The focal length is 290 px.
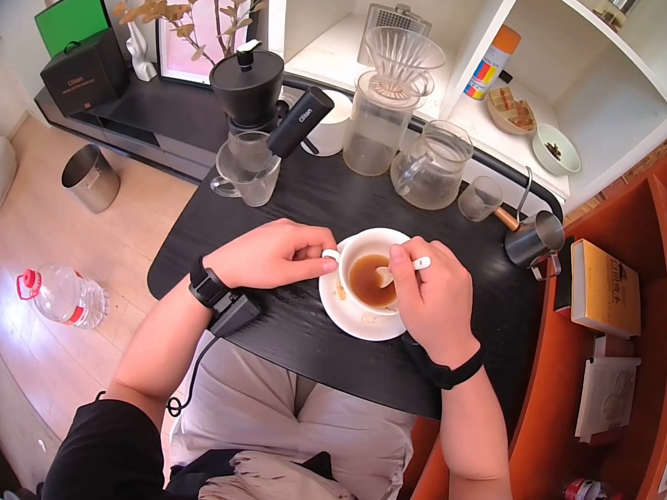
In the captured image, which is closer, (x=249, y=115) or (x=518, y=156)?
(x=249, y=115)

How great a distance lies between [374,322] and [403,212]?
18.4cm

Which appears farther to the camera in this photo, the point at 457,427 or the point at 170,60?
the point at 170,60

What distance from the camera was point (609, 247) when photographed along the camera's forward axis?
44.0 centimetres

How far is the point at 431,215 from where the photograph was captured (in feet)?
1.47

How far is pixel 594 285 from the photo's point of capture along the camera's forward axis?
1.314 feet

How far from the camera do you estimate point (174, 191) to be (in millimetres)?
1121

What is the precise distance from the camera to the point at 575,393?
1.349 ft

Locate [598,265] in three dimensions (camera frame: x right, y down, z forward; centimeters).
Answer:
(54.3, 3.0, 41.8)

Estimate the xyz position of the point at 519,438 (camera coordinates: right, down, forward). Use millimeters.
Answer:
(337, 356, 376)

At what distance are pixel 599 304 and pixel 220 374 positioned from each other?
2.387 feet

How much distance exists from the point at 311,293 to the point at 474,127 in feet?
1.51

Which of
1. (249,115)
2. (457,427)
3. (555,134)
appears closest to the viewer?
(457,427)

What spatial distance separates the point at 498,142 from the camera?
506mm

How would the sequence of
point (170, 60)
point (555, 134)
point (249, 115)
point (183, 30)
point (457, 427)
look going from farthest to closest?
point (170, 60)
point (183, 30)
point (555, 134)
point (249, 115)
point (457, 427)

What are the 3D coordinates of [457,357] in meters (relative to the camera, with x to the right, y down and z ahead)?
(0.128, 0.113, 0.270)

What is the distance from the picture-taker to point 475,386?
273 mm

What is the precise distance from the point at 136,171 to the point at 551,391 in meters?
1.73

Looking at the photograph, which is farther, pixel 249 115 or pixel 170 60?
pixel 170 60

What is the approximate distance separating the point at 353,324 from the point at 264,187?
227mm

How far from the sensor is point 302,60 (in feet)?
1.75

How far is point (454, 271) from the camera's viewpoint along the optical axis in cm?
26.3

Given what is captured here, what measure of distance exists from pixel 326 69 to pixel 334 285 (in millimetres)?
441
